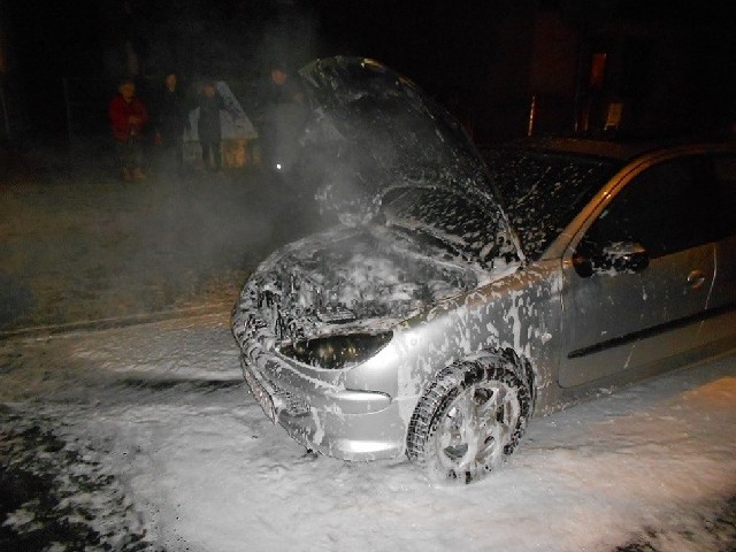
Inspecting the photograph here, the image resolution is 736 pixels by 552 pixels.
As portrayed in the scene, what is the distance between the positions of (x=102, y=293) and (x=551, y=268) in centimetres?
432

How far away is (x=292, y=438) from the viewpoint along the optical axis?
314cm

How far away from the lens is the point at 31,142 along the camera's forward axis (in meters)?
14.0

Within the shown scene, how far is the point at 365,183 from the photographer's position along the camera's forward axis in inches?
154

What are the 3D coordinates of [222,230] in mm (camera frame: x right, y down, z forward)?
(-1944, -607, 7605)

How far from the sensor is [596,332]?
3113 mm

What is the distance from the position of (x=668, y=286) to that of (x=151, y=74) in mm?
11699

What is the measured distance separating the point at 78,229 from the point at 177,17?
615 centimetres

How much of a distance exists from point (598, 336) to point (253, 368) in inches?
74.4

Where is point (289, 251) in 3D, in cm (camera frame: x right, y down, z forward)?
(-53, -17, 385)

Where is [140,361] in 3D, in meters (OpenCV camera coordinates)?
(-1.71, 0.64, 4.28)

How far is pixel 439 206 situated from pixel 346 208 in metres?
0.75

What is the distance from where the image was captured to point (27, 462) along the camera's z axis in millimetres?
3111

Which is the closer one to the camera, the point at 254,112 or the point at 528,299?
the point at 528,299

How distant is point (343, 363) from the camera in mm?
2650

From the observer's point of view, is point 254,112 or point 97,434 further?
point 254,112

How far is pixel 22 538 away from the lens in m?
2.60

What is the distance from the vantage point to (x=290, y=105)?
30.1ft

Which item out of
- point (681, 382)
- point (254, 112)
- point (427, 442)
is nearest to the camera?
point (427, 442)

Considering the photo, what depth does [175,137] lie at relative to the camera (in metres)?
10.3

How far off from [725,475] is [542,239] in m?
1.60

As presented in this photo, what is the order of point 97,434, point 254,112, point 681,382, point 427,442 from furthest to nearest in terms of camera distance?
point 254,112 → point 681,382 → point 97,434 → point 427,442

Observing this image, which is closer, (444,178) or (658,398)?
(444,178)
